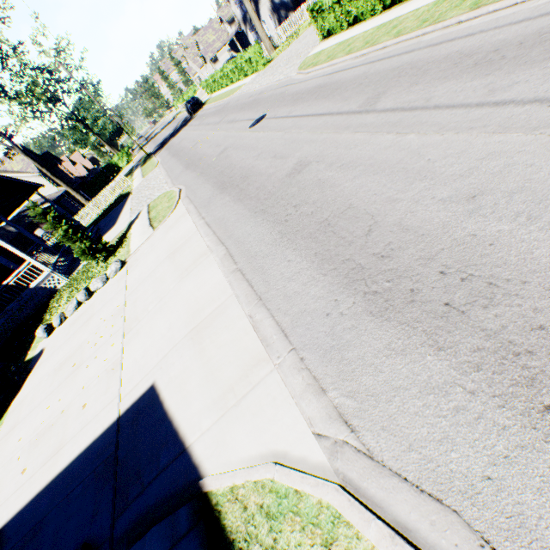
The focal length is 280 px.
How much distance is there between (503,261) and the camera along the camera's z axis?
118 inches

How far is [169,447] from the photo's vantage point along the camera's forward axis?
402cm

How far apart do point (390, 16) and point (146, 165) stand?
27294 millimetres

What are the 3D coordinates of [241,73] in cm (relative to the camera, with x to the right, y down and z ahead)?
(-351, -2082, 2841)

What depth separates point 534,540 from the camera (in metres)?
1.83

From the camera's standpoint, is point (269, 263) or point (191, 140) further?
point (191, 140)

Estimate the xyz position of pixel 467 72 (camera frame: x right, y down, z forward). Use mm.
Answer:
(4009, -4206, 5715)

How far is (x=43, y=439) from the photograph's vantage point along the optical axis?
6.38m

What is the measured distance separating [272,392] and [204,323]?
7.68 feet

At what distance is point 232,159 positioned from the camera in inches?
472

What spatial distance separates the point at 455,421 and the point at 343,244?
2.89m

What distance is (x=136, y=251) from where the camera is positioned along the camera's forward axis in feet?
37.7

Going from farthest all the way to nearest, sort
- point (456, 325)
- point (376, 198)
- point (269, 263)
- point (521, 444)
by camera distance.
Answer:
point (269, 263)
point (376, 198)
point (456, 325)
point (521, 444)

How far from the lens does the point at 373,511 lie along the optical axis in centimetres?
234

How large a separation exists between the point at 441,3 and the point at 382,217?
9.61 m

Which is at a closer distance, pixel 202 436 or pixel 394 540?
pixel 394 540

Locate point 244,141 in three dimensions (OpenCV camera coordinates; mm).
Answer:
(-1414, -6196, 12750)

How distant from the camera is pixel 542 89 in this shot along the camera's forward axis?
424cm

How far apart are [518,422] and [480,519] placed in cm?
78

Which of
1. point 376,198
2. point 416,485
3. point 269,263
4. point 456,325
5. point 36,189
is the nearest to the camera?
point 416,485

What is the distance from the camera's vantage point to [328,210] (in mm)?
5488

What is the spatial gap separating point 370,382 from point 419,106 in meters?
6.01

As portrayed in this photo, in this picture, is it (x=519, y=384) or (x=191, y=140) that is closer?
(x=519, y=384)
